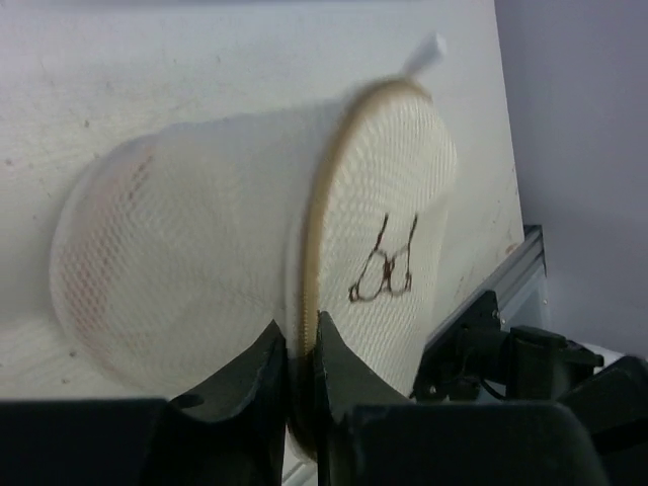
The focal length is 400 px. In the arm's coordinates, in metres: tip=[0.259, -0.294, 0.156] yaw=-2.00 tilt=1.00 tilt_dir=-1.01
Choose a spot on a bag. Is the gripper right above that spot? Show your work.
Bag: at (193, 243)
Going straight down, the gripper lands at: (167, 271)
Error right in the picture ≈ -0.017 m (measured parallel to the ground, though from here the point appears right of the landing spot)
Error up in the picture ≈ 0.023 m
Picture right, in the arm's axes = (cos(yaw), sin(yaw)) = (cos(-2.00), sin(-2.00)) = (-0.416, -0.909)
Picture up, in the arm's axes = (-sin(yaw), cos(yaw)) = (0.909, -0.416)
Move = error right * picture right + error up * picture up = -0.017 * (-0.416, -0.909) + 0.023 * (0.909, -0.416) = (0.028, 0.006) m
Target = tip + move = (0.259, -0.294) + (0.028, 0.006) = (0.287, -0.288) m
Distance to move = sqrt(0.028^2 + 0.006^2) = 0.029 m
Lined up (within 0.02 m)? 0.029 >= 0.02, so no
